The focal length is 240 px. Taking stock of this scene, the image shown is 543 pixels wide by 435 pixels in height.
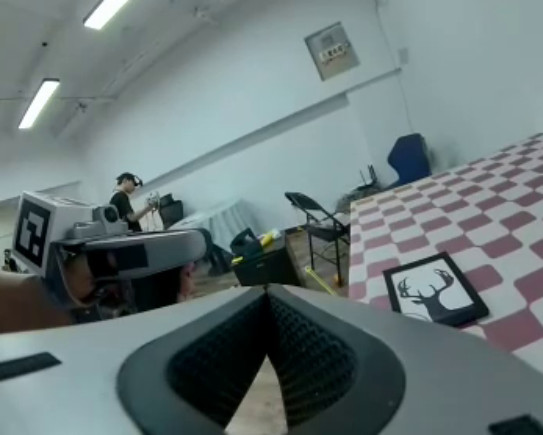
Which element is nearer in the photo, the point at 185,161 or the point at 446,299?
the point at 446,299

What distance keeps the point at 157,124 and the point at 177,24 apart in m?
1.48

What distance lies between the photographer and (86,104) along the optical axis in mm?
2841

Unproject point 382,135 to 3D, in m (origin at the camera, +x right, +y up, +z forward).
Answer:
(1.244, 0.876, 2.375)

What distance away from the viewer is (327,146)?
2.63 m

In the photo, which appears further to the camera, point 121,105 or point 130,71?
point 121,105

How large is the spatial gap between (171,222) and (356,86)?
309.1 cm

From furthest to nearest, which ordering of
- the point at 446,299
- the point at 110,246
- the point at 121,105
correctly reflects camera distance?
the point at 121,105 → the point at 446,299 → the point at 110,246

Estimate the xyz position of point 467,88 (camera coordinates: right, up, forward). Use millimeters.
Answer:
(1321, 796, 1157)

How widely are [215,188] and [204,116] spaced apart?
1020mm

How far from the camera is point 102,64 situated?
247.8 centimetres

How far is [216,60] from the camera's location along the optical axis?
255.4 cm

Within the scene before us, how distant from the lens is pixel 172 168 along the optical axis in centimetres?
335.0

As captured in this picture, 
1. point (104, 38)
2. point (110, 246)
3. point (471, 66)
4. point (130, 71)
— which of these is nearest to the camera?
point (110, 246)

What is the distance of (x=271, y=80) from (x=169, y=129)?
1665mm

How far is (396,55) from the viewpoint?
1963mm

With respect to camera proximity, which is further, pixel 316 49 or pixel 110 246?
pixel 316 49

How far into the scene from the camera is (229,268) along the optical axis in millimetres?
2908

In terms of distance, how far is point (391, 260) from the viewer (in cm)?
57.5

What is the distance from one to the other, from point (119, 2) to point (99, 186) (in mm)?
3744

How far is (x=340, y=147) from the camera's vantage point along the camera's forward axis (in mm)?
2598

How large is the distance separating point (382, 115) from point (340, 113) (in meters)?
0.47

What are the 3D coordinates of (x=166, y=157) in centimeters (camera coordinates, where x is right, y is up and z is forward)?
(-159.1, 87.1, 331.0)
